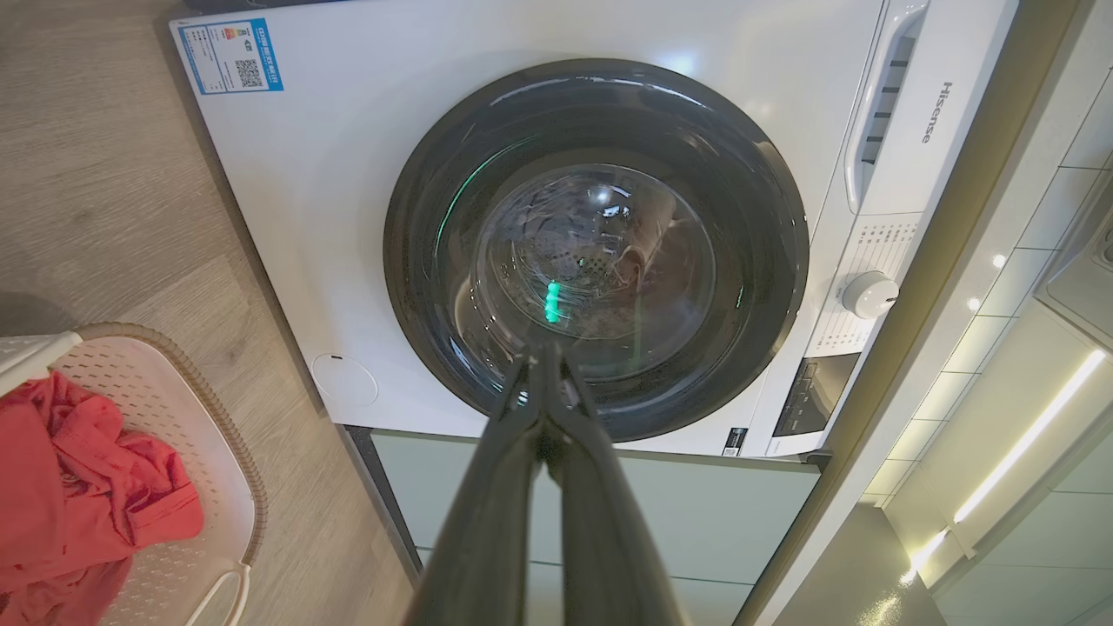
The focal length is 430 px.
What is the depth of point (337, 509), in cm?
82.2
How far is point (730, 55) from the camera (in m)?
0.375
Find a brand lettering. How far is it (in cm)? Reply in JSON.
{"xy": [944, 92], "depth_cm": 37.2}
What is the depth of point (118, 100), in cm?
41.4
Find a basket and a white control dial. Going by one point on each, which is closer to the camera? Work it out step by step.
Basket: pixel (114, 357), depth ≈ 33.7 cm
White control dial: pixel (871, 292), depth ≈ 46.6 cm
Depths: 33.7 < 46.6
Answer: basket
